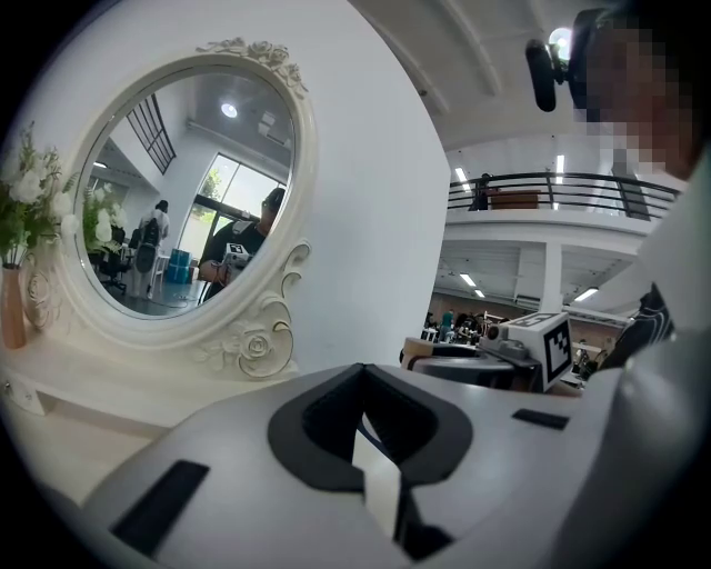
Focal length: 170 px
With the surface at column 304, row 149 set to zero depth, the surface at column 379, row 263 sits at 10 inches.
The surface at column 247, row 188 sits 11 inches from the camera.
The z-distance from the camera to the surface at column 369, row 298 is 22 inches.
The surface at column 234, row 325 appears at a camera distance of 11 inches.
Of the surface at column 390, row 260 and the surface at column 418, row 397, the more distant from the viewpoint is the surface at column 390, row 260.
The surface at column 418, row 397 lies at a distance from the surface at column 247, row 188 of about 16 inches.
